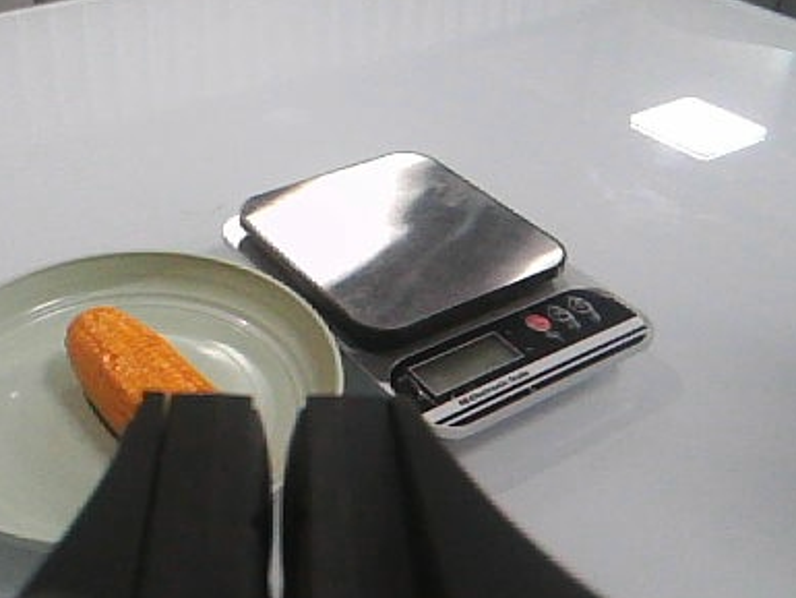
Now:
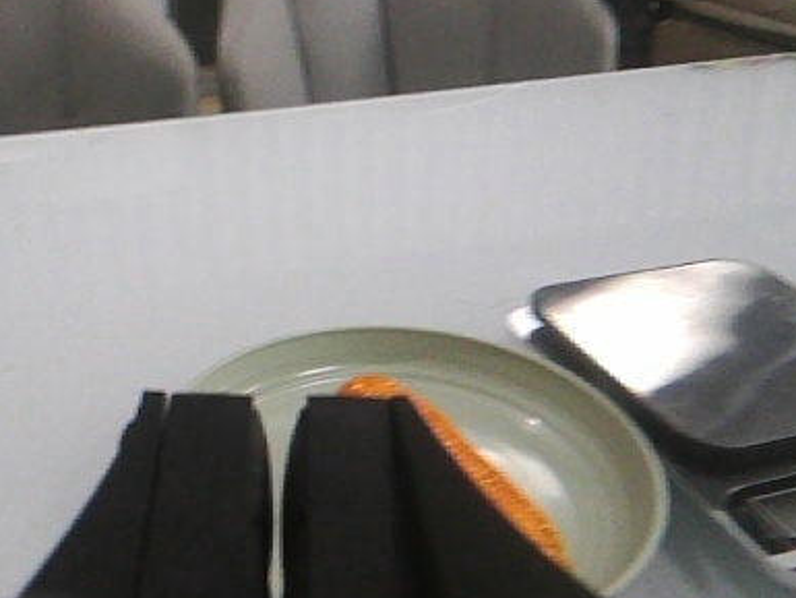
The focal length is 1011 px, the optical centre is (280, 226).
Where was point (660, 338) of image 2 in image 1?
[344, 234]
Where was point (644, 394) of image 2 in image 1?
[328, 289]
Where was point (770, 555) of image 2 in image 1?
[420, 414]
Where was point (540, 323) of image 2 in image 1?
[246, 233]
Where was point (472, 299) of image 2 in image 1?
[193, 205]
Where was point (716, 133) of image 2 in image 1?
[408, 13]
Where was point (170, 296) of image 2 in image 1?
out of view
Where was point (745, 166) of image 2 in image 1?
[430, 46]
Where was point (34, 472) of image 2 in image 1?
out of view
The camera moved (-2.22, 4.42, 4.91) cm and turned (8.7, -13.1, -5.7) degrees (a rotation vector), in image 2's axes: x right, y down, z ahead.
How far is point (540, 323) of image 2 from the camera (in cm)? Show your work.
Match in image 1: (246, 233)
Lens distortion: small
Without the rotation = (246, 233) rotated by (-8.7, 13.1, 5.7) degrees = (472, 398)
Shift in y = 398 - 323 = 75 px
Pixels from centre = 398 - 226 = 172 px
Depth = (focal length × move down - pixels from centre × move ahead) / shift = (1011 × 4.42 - 172 × 4.91) / 75 = (4468.62 - 844.52) / 75 = 3624.1 / 75 = 48.3 cm
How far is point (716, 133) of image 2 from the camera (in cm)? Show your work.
Match in image 1: (408, 13)
Lens distortion: small
Without the rotation = (408, 13) rotated by (-8.7, 13.1, 5.7) degrees = (663, 188)
Shift in y = 188 - 133 = 55 px
Pixels from centre = 188 - 226 = -38 px
Depth = (focal length × move down - pixels from centre × move ahead) / shift = (1011 × 4.42 - (-38) × 4.91) / 55 = (4468.62 - (-186.58)) / 55 = 4655.2 / 55 = 84.6 cm
